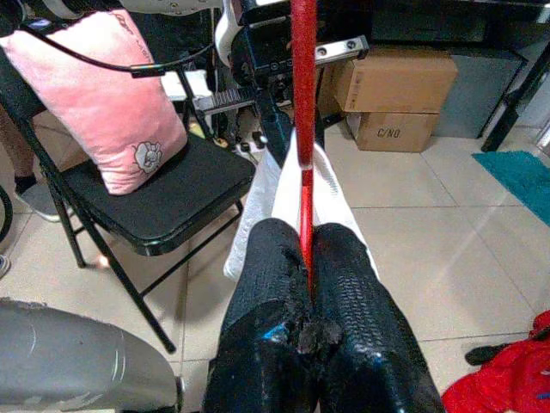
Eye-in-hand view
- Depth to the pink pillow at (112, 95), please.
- 70.0 cm
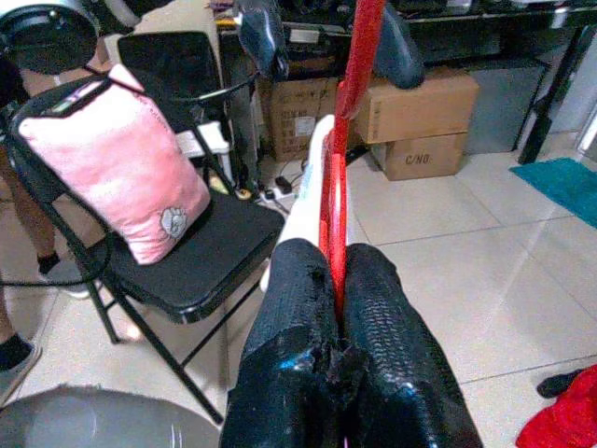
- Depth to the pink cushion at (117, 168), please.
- 74.0 cm
